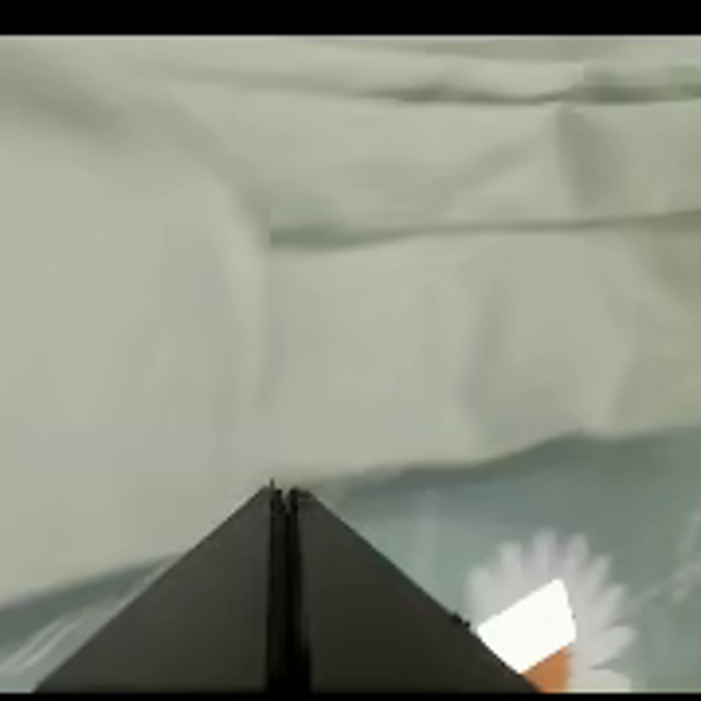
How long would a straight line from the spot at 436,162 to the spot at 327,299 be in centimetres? 7.7 centimeters
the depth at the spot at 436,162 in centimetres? 37.4 centimeters
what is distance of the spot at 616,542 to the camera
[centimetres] 42.7 centimeters
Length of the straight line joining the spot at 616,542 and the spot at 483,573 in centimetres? 8.1 centimeters
